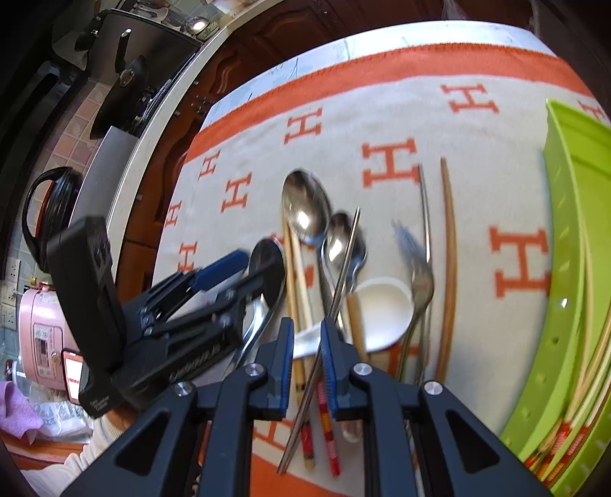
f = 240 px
Q: distance between the point at (183, 359) and the point at (213, 234), in mm? Reply in plain English.
Somewhere around 188 mm.

Q: distance between the point at (194, 115) and the point at (312, 459), in mm? Reply in plain English.
Somewhere around 706 mm.

Q: distance between the point at (237, 81) and the point at (177, 254), in mm? Reply in plain English.
Somewhere around 650 mm.

Please report the distance between the lens and the point at (177, 254). Report lengths in mm. Reply in plain English.
Roughly 306 mm.

Tell which is farther away: the point at (373, 161) or the point at (194, 115). Reply in plain English.
That would be the point at (194, 115).

how far away is the point at (237, 81) from the camera in this shot
Report lengths in mm. Reply in plain English.
Close to 576 mm.

Please compare the point at (183, 359) and the point at (213, 234) and say which is nearer to the camera. Reply in plain English.
The point at (183, 359), by the look of it.

